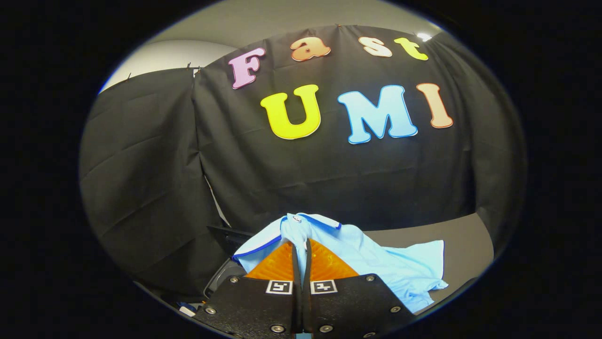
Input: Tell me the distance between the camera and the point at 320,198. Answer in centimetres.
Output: 84.1 centimetres.
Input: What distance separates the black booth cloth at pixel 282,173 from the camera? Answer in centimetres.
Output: 83.4 centimetres.
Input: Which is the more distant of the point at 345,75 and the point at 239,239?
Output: The point at 345,75.
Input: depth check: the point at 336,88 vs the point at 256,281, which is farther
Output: The point at 336,88.
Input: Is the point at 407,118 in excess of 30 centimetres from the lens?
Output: Yes.
